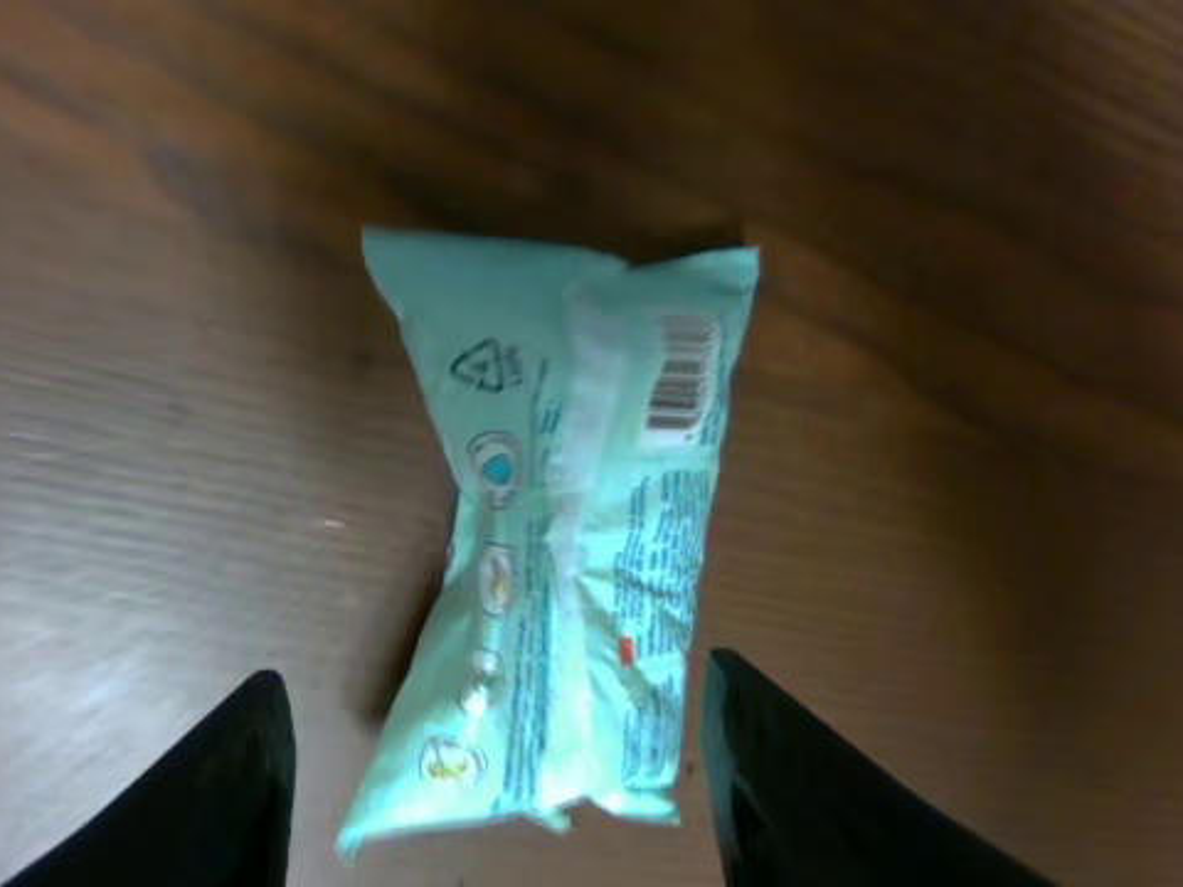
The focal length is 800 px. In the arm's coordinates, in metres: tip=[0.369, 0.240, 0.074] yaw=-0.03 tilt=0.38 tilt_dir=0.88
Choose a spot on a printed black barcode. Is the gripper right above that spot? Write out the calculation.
Printed black barcode: at (683, 390)
Going straight down, the gripper lands at: (385, 551)
Gap right in the picture ≈ 0.051 m
Gap up in the picture ≈ 0.037 m
Picture right, in the arm's axes = (cos(yaw), sin(yaw)) = (cos(-0.03), sin(-0.03)) = (1.000, -0.030)
Picture up, in the arm's axes = (-sin(yaw), cos(yaw)) = (0.030, 1.000)
Move = gap right × picture right + gap up × picture up = 0.051 × (1.000, -0.030) + 0.037 × (0.030, 1.000) = (0.052, 0.035) m
Target = tip + move = (0.369, 0.240) + (0.052, 0.035) = (0.421, 0.275) m
Length of the move = √(0.052² + 0.035²) = 0.063 m
Lined up (within 0.02 m)? 0.063 ≥ 0.02, so no
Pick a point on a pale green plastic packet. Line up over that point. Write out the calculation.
Pale green plastic packet: at (573, 346)
Going straight down, the gripper lands at: (385, 551)
Gap right in the picture ≈ 0.030 m
Gap up in the picture ≈ 0.045 m
Picture right, in the arm's axes = (cos(yaw), sin(yaw)) = (cos(-0.03), sin(-0.03)) = (1.000, -0.030)
Picture up, in the arm's axes = (-sin(yaw), cos(yaw)) = (0.030, 1.000)
Move = gap right × picture right + gap up × picture up = 0.030 × (1.000, -0.030) + 0.045 × (0.030, 1.000) = (0.031, 0.044) m
Target = tip + move = (0.369, 0.240) + (0.031, 0.044) = (0.400, 0.284) m
Length of the move = √(0.031² + 0.044²) = 0.054 m
Lined up already (within 0.02 m)? 0.054 ≥ 0.02, so no
